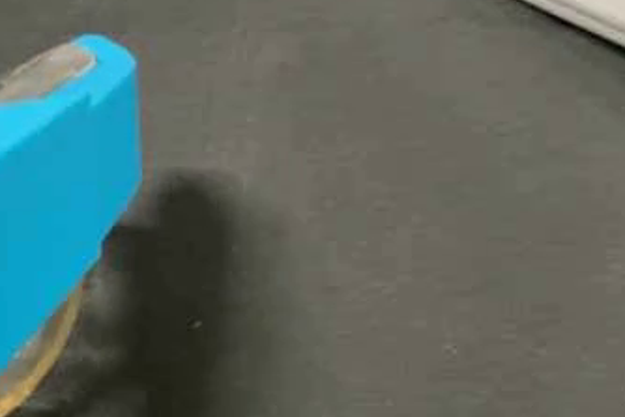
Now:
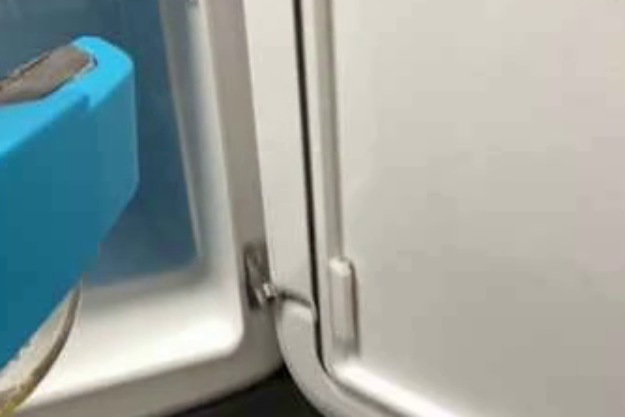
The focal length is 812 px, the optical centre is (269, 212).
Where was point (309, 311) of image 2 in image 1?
out of view
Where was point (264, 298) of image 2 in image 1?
out of view
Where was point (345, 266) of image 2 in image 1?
out of view
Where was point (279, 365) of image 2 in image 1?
out of view
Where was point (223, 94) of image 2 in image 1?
out of view
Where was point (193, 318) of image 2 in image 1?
out of view
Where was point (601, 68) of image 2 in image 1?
out of view
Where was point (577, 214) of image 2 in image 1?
out of view
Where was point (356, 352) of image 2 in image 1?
out of view
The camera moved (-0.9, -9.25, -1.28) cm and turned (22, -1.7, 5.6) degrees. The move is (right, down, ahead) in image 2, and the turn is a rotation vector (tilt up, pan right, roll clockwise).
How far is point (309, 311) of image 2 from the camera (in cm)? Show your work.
In image 1: out of view, so can't triangulate
Depth: about 34.0 cm
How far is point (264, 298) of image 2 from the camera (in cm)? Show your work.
In image 1: out of view, so can't triangulate
Depth: about 35.8 cm
